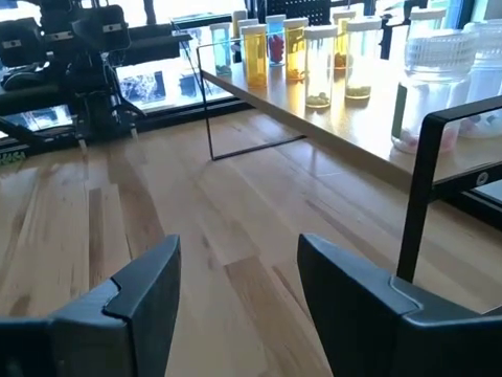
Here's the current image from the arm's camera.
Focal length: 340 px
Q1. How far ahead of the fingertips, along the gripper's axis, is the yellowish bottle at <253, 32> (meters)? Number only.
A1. 0.275

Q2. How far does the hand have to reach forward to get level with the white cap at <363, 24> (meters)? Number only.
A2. 0.199

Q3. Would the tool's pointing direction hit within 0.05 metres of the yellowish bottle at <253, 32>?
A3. no

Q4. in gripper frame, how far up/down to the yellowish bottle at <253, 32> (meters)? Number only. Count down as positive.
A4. -0.083

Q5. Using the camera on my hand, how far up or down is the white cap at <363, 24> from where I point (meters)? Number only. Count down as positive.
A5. -0.084

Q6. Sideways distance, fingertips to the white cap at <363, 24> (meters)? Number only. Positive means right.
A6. 0.108

